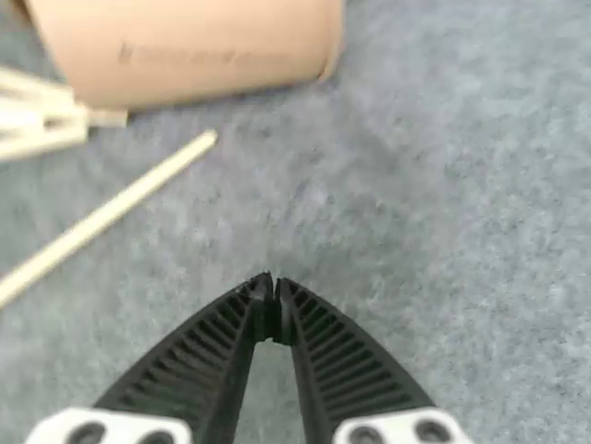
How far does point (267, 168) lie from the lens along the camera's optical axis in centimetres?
17.6

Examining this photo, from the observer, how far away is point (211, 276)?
0.16 m

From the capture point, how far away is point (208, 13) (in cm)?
12.7

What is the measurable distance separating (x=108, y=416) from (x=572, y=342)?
0.627 ft

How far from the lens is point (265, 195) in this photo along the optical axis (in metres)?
0.17

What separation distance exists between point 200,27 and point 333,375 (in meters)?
0.11

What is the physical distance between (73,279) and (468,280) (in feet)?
0.51

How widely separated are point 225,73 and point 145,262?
2.92 inches

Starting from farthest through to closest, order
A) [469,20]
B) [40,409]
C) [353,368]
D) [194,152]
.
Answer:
[469,20] > [194,152] > [40,409] > [353,368]

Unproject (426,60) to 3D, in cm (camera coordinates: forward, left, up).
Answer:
(20.6, -6.5, 7.9)

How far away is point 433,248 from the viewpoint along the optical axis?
18.1 cm

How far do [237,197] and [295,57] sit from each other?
58 millimetres

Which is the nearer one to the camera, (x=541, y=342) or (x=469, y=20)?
(x=541, y=342)

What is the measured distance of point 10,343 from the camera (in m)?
0.14

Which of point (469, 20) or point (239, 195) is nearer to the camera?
point (239, 195)

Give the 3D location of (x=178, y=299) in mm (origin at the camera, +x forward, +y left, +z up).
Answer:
(155, 43, -28)

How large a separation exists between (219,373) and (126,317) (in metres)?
0.07

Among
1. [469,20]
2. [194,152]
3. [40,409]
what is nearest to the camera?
[40,409]

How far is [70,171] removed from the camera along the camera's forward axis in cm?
15.9

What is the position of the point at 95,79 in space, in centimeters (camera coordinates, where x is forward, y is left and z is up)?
(13.2, 6.2, 4.4)

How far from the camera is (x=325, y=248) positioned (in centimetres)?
17.1

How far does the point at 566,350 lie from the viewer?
0.597ft
